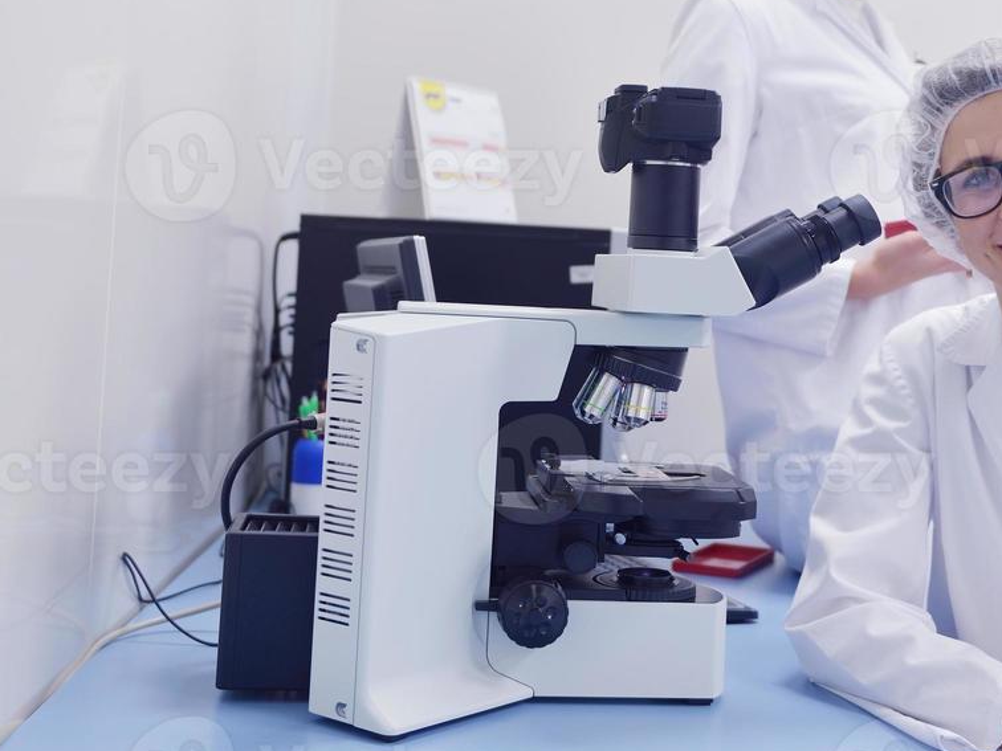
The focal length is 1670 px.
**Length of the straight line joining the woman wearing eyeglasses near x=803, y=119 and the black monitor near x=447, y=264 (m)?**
about 0.44 m

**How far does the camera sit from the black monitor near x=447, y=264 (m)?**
about 1.94 m

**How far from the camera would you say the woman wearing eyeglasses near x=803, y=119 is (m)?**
about 1.88 m

